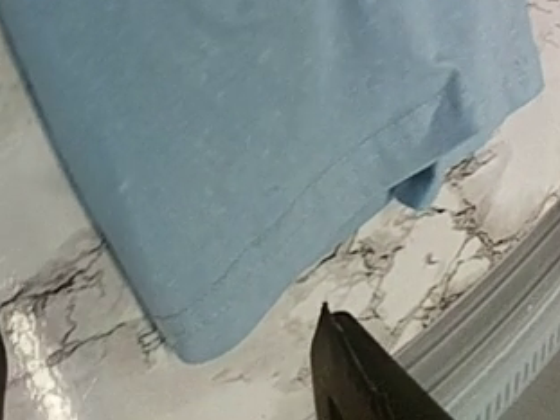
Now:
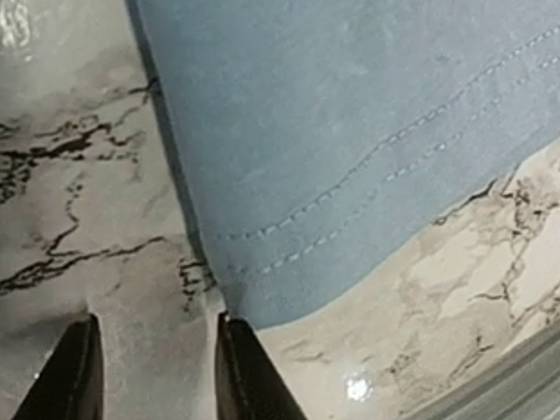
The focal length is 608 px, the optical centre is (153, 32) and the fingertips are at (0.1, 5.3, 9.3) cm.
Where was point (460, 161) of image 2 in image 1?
[305, 242]
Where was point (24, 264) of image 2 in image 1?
[50, 353]
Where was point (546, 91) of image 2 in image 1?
[359, 185]
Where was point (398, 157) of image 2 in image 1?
[261, 251]
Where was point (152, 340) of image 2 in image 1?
[130, 383]
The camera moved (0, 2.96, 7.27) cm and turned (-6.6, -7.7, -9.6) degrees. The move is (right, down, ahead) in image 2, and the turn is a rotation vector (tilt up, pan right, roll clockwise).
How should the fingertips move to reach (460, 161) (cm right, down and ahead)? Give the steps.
Same point in image 1: (305, 242)
Lens distortion: too large to triangulate
Depth ≈ 11.0 cm
Right of the camera ≈ 6.2 cm
Down from the camera ≈ 2.6 cm
Offset = (right, down, depth) − fingertips = (6.2, 2.6, 11.0) − (0.1, 5.3, 9.3) = (6.1, -2.7, 1.7) cm
Between the fingers? no
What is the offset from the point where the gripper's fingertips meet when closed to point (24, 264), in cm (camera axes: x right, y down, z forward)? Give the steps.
Same point in image 1: (50, 353)
Lens distortion: too large to triangulate
Depth ≈ 9.2 cm
Right of the camera ≈ -2.1 cm
Down from the camera ≈ 3.7 cm
Offset = (right, down, depth) − fingertips = (-2.1, 3.7, 9.2) − (0.1, 5.3, 9.3) = (-2.2, -1.6, -0.1) cm
Between the fingers? maybe
